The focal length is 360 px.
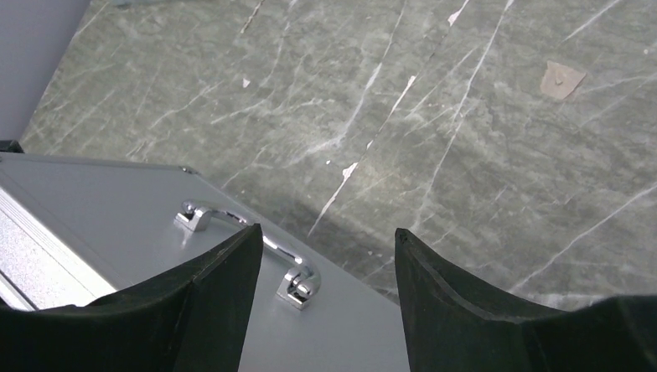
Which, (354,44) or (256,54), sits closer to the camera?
(354,44)

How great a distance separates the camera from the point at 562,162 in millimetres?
330

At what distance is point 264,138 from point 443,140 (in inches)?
8.27

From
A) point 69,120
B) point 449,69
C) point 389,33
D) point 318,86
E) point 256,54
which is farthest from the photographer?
point 69,120

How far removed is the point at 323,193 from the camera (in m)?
0.412

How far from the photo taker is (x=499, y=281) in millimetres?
343

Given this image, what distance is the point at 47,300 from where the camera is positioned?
18.6 cm

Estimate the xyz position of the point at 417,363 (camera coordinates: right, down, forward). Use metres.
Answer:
(0.025, 0.050, 0.101)

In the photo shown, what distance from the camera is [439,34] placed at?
1.238 feet

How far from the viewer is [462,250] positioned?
356 mm

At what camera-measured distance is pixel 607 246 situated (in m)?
0.313

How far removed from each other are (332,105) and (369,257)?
176 mm

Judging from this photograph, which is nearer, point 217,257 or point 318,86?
point 217,257

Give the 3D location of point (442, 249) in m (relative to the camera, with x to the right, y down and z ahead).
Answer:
(0.115, 0.064, 0.363)

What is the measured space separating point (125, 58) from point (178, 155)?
180 millimetres

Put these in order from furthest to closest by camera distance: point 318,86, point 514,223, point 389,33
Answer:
point 318,86, point 389,33, point 514,223

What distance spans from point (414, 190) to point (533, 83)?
6.04 inches

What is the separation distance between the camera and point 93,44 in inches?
22.15

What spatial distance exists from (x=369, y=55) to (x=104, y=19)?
427 millimetres

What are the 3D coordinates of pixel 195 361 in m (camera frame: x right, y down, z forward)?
(-0.030, 0.040, 0.083)

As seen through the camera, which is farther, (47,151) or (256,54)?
(47,151)

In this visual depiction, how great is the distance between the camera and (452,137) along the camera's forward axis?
1.202 feet

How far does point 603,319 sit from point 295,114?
1.361 ft
